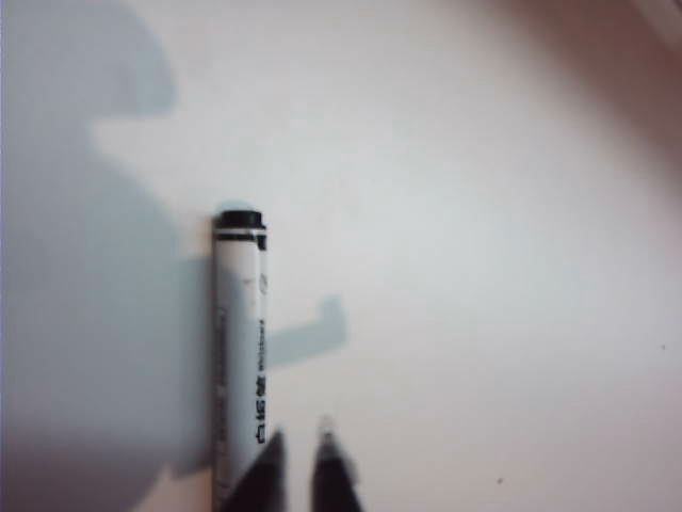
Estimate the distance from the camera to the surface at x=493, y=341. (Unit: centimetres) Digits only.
22.5

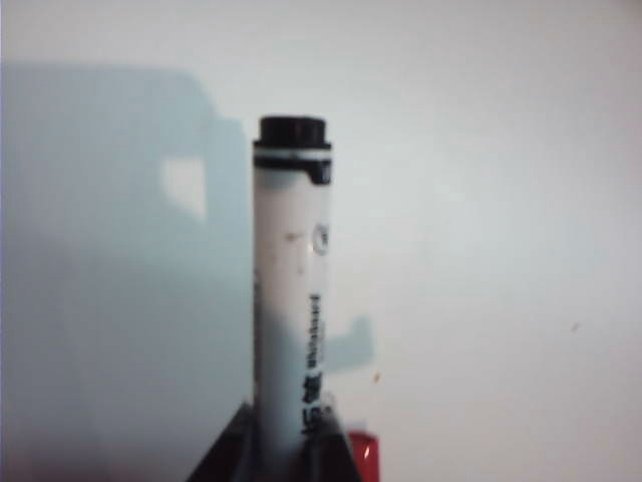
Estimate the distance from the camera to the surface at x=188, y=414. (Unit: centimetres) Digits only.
15.9

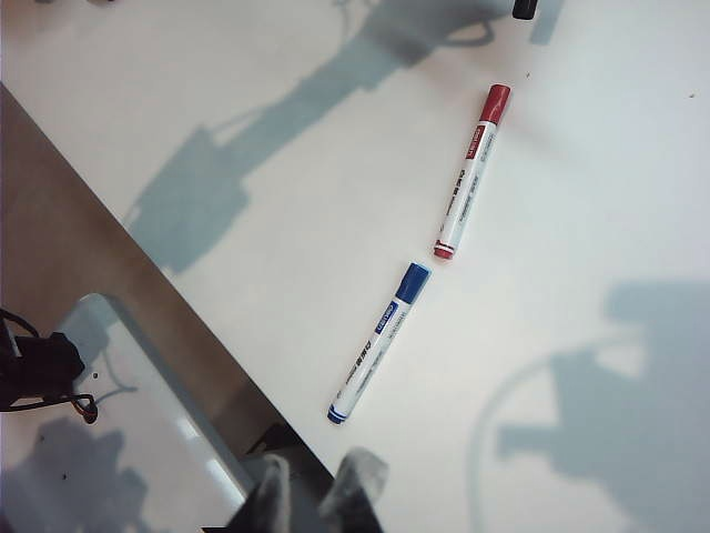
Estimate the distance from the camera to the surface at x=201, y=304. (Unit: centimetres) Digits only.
48.5

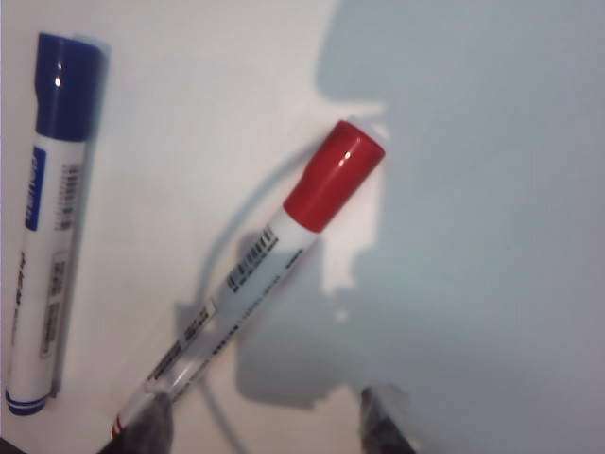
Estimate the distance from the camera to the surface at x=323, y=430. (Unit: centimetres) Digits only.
15.6

